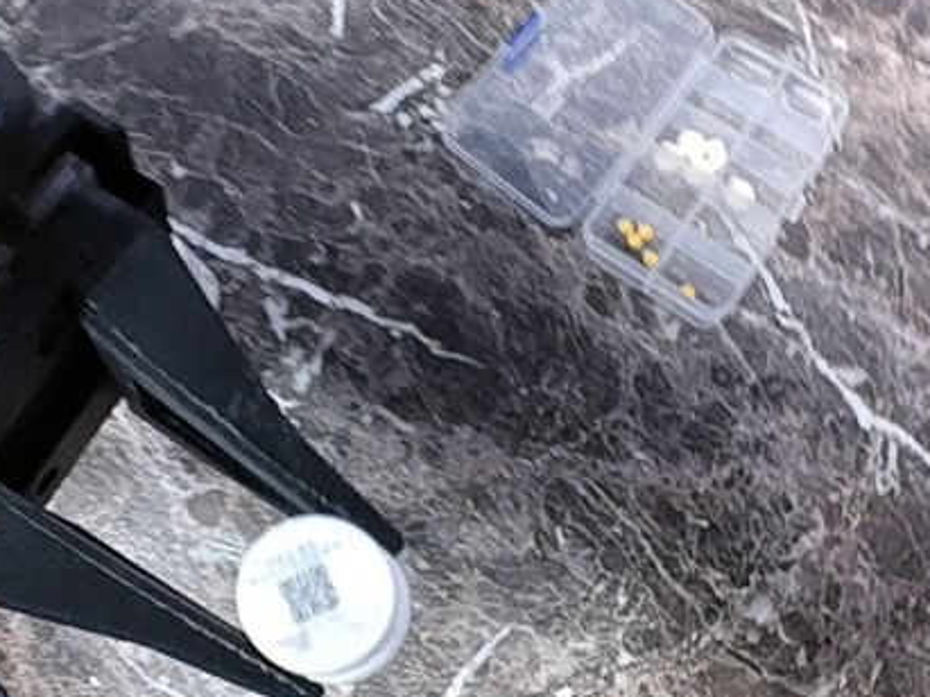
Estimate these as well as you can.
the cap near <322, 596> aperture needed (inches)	1.1
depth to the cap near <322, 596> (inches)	4.6
